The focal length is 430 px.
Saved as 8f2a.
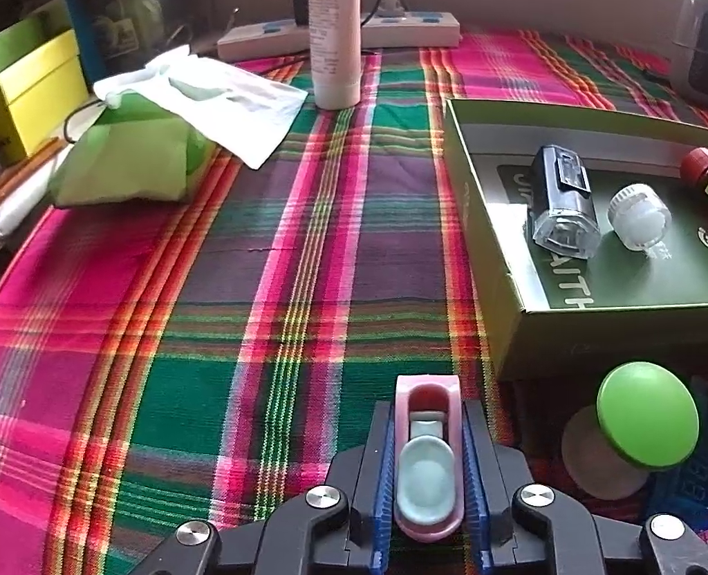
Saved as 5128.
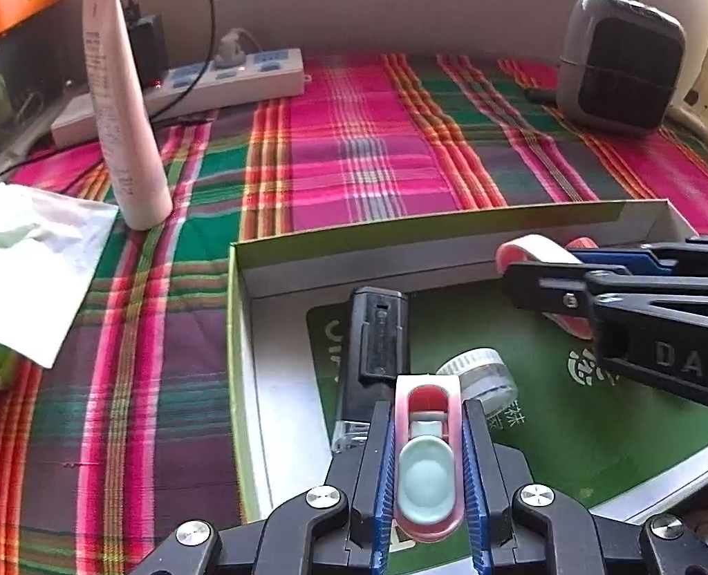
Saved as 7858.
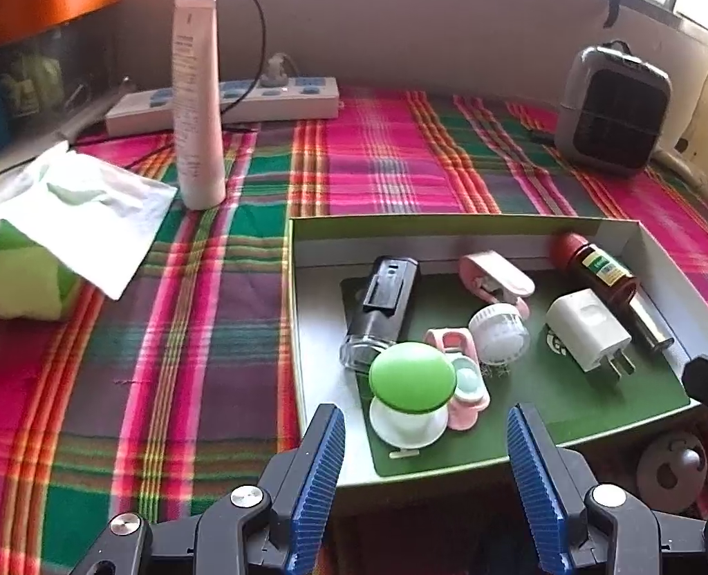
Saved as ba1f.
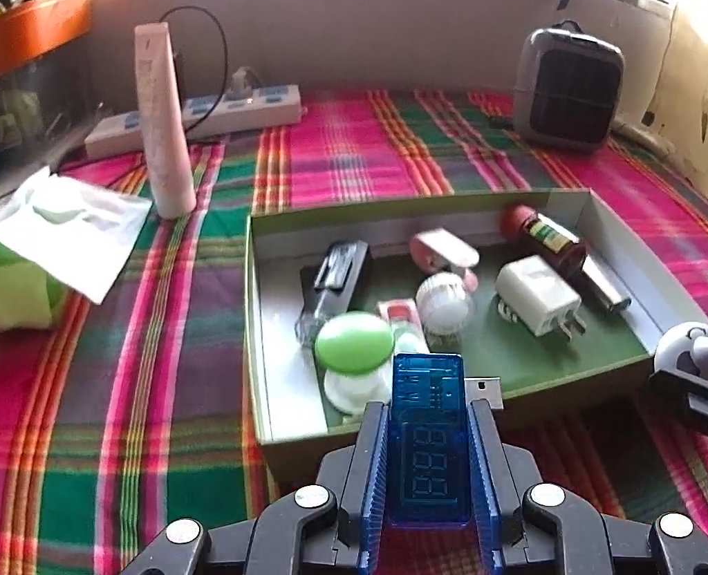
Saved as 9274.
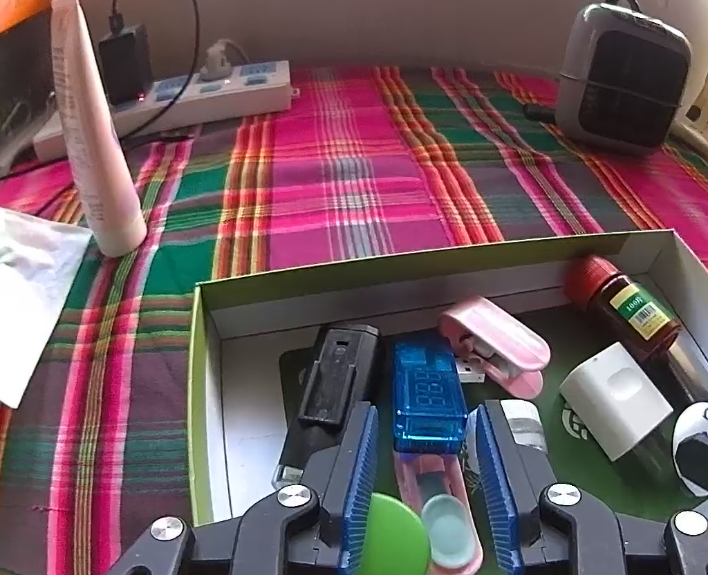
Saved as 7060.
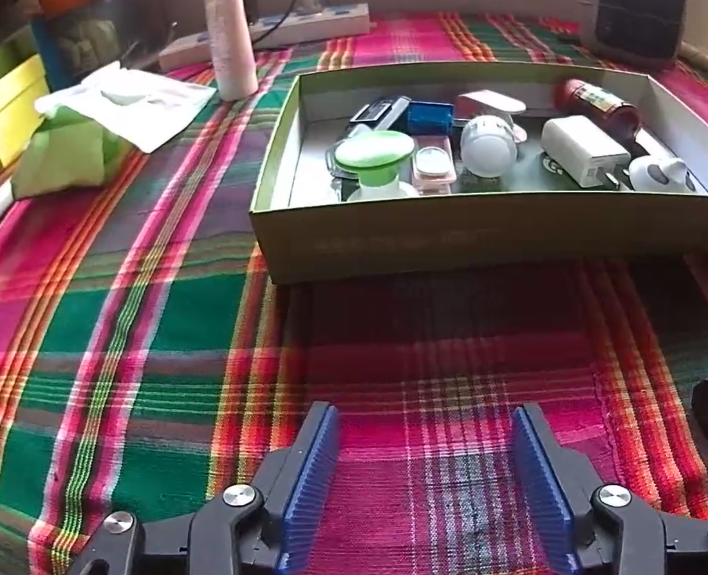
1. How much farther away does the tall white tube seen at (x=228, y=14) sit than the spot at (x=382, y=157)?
102 millimeters
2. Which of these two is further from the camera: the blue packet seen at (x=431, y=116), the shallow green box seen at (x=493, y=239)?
The blue packet
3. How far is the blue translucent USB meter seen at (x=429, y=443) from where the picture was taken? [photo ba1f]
108 millimeters
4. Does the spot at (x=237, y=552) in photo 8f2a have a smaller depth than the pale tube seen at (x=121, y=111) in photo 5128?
Yes
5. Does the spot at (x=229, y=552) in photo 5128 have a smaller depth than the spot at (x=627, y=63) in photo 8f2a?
Yes
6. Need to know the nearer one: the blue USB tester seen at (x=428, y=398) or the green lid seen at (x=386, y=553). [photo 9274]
The green lid
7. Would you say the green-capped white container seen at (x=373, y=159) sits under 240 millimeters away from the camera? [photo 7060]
Yes
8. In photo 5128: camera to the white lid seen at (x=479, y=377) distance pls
140 millimeters
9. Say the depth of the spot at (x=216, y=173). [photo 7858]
277 millimeters
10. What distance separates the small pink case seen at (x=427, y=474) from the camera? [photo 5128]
96 millimeters
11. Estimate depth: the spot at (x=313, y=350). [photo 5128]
179 millimeters
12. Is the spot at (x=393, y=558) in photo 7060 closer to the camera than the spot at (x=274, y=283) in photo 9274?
Yes
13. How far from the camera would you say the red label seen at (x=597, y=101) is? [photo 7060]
197 millimeters
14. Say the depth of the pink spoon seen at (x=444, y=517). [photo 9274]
109 millimeters
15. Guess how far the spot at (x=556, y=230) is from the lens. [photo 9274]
238 millimeters
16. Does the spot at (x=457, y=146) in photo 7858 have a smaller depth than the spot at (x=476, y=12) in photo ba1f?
Yes
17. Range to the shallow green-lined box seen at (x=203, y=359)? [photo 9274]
147 millimeters
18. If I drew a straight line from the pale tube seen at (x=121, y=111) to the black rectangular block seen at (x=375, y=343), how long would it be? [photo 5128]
172 millimeters
